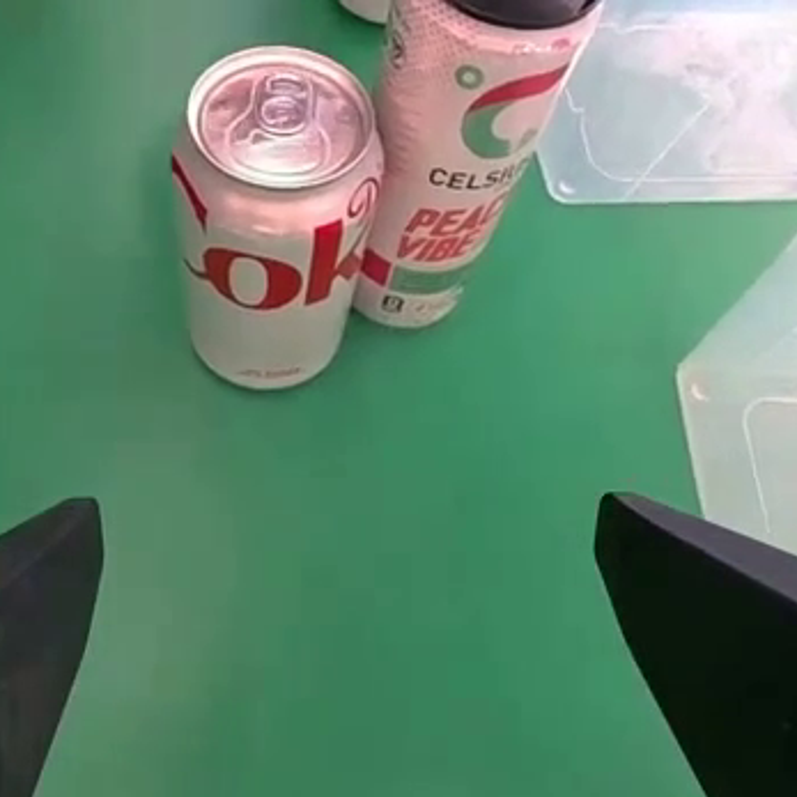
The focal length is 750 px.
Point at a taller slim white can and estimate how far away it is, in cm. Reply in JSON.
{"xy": [469, 150], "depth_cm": 22.5}
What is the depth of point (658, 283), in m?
0.35
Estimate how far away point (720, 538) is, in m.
0.09
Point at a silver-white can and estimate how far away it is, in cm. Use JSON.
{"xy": [272, 212], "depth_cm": 20.9}
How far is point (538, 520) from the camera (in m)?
0.30
